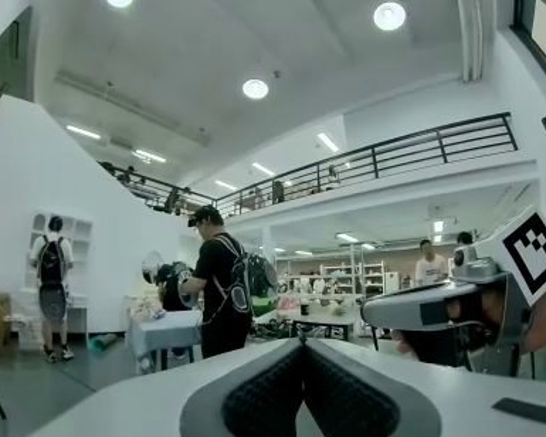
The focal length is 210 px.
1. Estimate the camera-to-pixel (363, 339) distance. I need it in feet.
12.9
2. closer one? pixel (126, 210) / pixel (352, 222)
pixel (126, 210)
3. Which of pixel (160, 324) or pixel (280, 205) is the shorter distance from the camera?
pixel (160, 324)
